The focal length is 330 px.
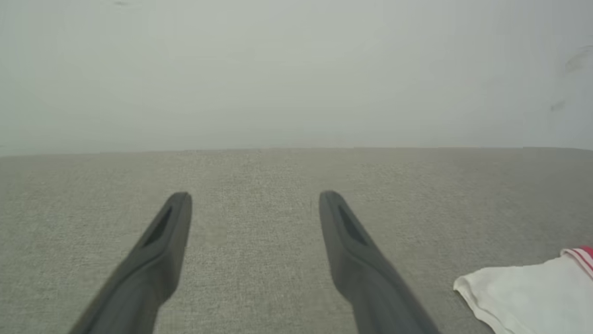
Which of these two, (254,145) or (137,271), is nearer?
(137,271)

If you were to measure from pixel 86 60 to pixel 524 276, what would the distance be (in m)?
0.601

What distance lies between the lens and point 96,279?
0.715ft

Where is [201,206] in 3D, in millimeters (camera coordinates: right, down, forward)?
(-91, 38, 301)

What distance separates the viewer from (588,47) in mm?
666

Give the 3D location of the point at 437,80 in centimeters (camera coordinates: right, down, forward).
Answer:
(25.9, -16.1, 62.7)

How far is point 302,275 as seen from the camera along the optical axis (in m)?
0.243

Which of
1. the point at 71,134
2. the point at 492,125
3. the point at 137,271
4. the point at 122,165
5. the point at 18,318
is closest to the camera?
the point at 137,271

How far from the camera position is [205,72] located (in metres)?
0.522

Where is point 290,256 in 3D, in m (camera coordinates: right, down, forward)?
(-0.005, 0.072, 0.258)

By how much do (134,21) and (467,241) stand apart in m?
0.512

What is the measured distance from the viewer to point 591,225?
0.349 metres

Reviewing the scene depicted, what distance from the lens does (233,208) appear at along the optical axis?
0.304m

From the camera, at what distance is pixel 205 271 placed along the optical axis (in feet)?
0.771

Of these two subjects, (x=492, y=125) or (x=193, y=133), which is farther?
(x=492, y=125)

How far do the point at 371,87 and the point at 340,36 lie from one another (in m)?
0.112

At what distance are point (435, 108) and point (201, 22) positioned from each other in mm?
462

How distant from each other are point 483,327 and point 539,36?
0.626m

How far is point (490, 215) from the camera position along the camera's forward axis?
339 mm

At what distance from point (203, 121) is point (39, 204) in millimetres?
312

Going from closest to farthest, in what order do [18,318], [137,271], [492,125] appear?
[137,271], [18,318], [492,125]

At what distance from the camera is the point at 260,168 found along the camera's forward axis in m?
0.382
